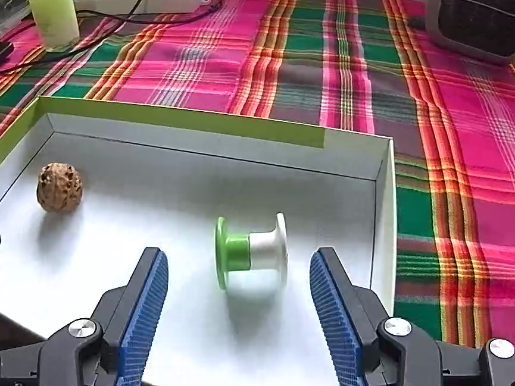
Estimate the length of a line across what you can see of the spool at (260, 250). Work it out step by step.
Physical size ≈ 3.1 cm
Edges: (215, 253), (286, 249)
Size in the image = √((286 − 215)² + (253 − 249)²) = 71 px
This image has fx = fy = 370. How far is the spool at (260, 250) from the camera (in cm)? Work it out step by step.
Depth = focal length × physical size ÷ size in the image = 370 × 3.1 ÷ 71 = 16.2 cm
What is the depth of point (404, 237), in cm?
18.3
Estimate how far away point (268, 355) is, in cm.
14.6
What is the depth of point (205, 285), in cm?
17.2
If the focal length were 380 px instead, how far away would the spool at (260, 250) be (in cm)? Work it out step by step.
Depth = focal length × physical size ÷ size in the image = 380 × 3.1 ÷ 71 = 16.6 cm
